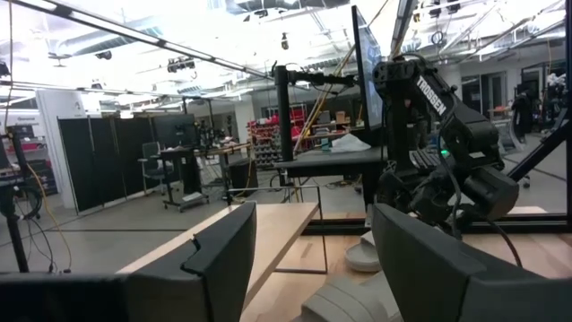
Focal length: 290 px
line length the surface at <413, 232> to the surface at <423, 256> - 8 millimeters.
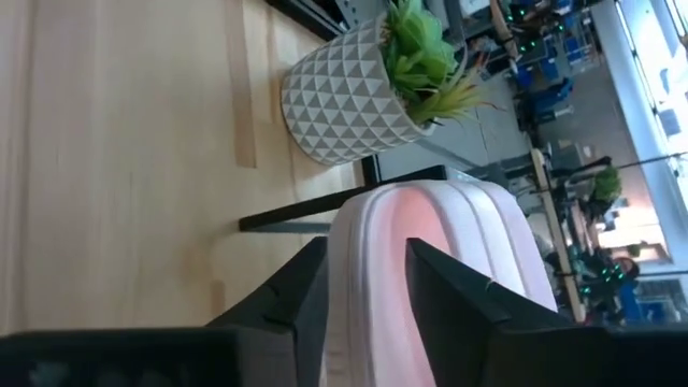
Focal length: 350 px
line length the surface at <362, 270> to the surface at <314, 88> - 255 millimeters.
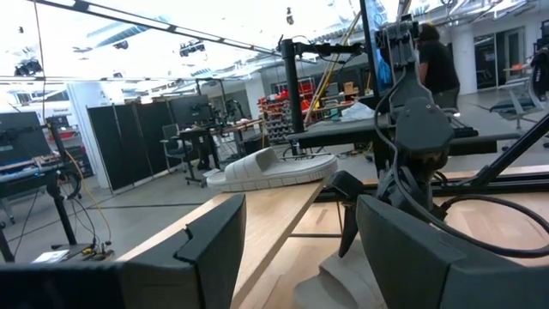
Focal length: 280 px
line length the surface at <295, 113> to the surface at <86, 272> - 1108 millimeters.
